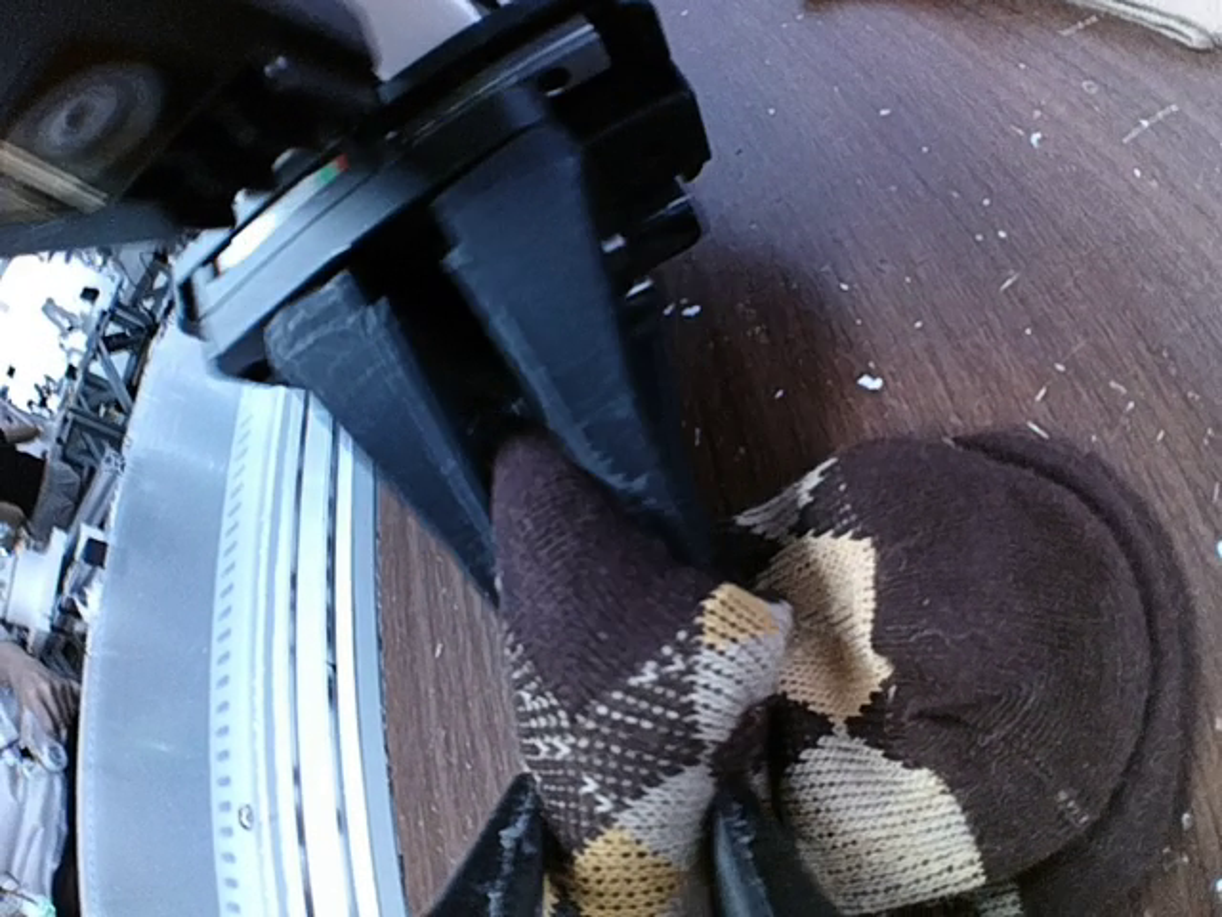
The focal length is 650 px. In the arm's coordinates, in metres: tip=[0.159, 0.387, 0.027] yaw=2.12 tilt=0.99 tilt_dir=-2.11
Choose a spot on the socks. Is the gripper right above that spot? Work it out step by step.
Socks: at (917, 650)
Going straight down, the gripper lands at: (630, 802)
Offset right in the picture ≈ 0.046 m
Offset up in the picture ≈ 0.019 m
Picture right, in the arm's axes = (cos(yaw), sin(yaw)) = (cos(2.12), sin(2.12)) = (-0.522, 0.853)
Picture up, in the arm's axes = (-sin(yaw), cos(yaw)) = (-0.853, -0.522)
Move = offset right × picture right + offset up × picture up = 0.046 × (-0.522, 0.853) + 0.019 × (-0.853, -0.522) = (-0.040, 0.029) m
Goal = tip + move = (0.159, 0.387) + (-0.040, 0.029) = (0.119, 0.416) m
Distance to move = √((-0.040)² + 0.029²) = 0.049 m
Lined up (within 0.02 m)? 0.049 ≥ 0.02, so no
